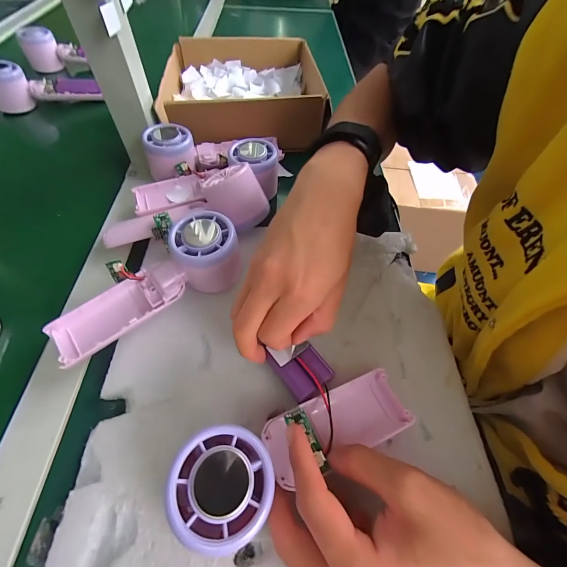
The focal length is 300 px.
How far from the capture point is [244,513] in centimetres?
15.2

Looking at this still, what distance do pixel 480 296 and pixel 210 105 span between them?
348 mm

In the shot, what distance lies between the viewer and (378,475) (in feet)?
0.542

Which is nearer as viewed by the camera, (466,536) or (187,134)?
(466,536)

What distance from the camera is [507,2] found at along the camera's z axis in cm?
20.2

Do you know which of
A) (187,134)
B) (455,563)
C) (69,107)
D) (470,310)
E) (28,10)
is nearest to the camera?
(455,563)

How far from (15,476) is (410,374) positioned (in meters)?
0.298

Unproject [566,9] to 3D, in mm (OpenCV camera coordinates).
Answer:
(165, -160, 172)

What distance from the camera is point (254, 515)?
0.499 ft

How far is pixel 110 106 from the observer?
13.11 inches

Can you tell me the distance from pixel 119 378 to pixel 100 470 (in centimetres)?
6.0

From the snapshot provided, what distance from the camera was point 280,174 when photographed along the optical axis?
1.321 feet

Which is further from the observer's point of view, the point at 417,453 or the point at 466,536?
the point at 417,453

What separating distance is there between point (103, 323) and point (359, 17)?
1308mm

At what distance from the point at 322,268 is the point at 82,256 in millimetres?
736

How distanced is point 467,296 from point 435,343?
47mm

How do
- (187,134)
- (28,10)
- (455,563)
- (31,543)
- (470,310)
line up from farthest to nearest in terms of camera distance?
(28,10) > (187,134) > (470,310) > (31,543) > (455,563)

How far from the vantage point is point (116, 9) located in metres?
0.276

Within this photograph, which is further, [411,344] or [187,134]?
[187,134]

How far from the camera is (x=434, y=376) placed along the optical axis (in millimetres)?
247

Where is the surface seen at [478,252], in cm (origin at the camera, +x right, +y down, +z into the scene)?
(15.5, -2.5, 23.8)

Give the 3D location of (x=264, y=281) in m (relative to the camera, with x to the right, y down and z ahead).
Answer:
(-0.012, -0.001, 0.191)

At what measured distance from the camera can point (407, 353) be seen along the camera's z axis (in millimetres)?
256
